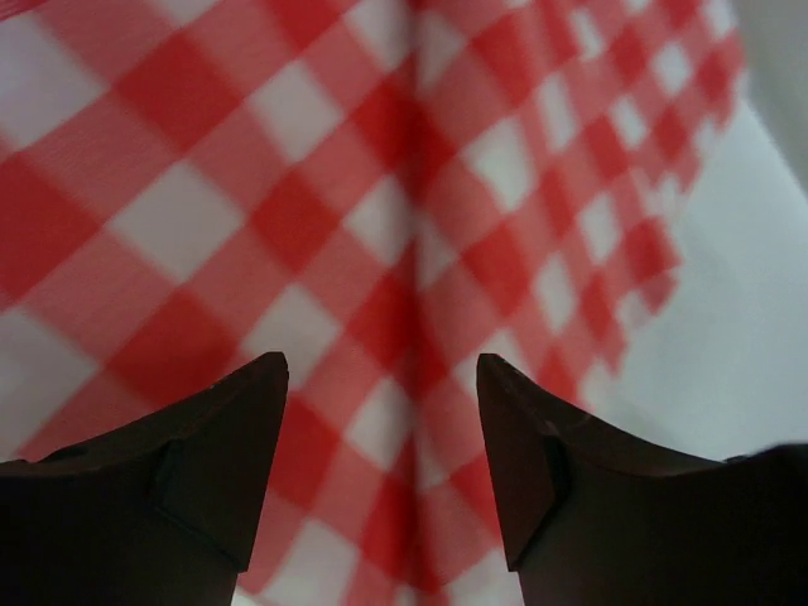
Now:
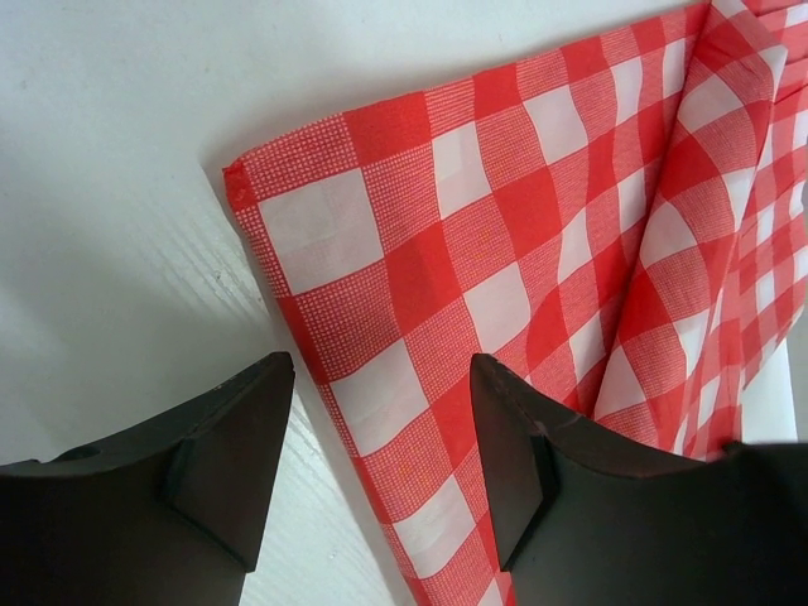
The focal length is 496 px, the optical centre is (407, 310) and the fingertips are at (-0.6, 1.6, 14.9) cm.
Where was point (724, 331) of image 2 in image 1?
[595, 136]
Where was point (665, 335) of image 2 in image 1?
[456, 171]
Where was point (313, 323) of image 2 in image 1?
out of view
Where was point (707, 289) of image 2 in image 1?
[491, 95]
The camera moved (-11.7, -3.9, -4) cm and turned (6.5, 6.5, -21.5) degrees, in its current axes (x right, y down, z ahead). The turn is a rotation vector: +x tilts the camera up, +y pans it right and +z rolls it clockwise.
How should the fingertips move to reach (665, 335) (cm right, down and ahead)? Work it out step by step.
In image 1: (456, 171)
Lens distortion: small
Without the rotation = (456, 171) rotated by (-6.5, -6.5, 21.5) degrees = (436, 246)
Parallax in x = 436 - 665 = -229 px
Pixels from centre = 436 - 407 = 29 px
Depth = (focal length · move right - pixels from centre · move ahead) / parallax = (496 · (-11.7) - 29 · (-4)) / (-229) = (-5803.2 - (-116)) / (-229) = -5687.2 / (-229) = 24.8 cm
Right of the camera ≈ 13.1 cm
Down from the camera ≈ 1.3 cm
Offset = (right, down, depth) - fingertips = (13.1, 1.3, 24.8) - (-0.6, 1.6, 14.9) = (13.7, -0.3, 9.9) cm
Between the fingers? no
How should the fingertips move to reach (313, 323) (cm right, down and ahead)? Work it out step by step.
In image 1: out of view, so can't triangulate
Depth by eye ≈ 14.7 cm
Right of the camera = (x - centre x) · depth / focal length = (313 - 407) · 14.7 / 496 = -2.8 cm
Down from the camera = (y - centre y) · depth / focal length = (323 - 310) · 14.7 / 496 = 0.4 cm
Offset = (right, down, depth) - fingertips = (-2.8, 0.4, 14.7) - (-0.6, 1.6, 14.9) = (-2.2, -1.2, -0.2) cm
Between the fingers? maybe
